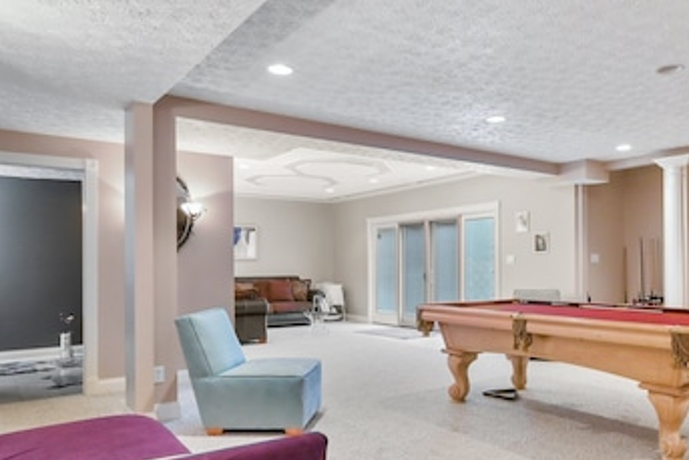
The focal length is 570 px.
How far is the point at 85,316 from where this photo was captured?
5.24 metres

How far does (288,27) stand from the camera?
3.23 metres

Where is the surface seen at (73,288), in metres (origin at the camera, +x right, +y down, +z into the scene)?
(-3.29, 0.76, 7.70)

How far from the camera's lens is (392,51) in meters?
3.48

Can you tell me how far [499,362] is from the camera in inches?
239

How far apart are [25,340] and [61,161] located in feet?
10.4

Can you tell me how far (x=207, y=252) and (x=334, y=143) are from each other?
1.82m

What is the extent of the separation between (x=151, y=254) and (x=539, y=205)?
5.24 m

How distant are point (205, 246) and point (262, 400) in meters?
2.78

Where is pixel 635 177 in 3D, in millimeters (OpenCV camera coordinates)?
(3981, -713, 7392)

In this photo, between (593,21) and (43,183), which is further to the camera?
(43,183)

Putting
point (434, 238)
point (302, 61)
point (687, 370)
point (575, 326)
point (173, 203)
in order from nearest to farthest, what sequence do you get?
point (687, 370) < point (575, 326) < point (302, 61) < point (173, 203) < point (434, 238)

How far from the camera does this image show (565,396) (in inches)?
170

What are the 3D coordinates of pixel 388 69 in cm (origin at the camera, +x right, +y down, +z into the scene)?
(31, -103, 379)

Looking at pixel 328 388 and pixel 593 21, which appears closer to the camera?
pixel 593 21

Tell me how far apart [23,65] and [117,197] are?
2135mm

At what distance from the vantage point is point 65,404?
16.0ft

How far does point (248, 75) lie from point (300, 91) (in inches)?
17.6

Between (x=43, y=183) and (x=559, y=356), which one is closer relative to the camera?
(x=559, y=356)

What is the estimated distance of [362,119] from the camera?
5103mm

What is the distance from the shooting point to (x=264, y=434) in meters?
3.76

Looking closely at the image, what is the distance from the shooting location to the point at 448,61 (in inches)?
142

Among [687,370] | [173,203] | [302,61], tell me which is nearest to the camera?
[687,370]
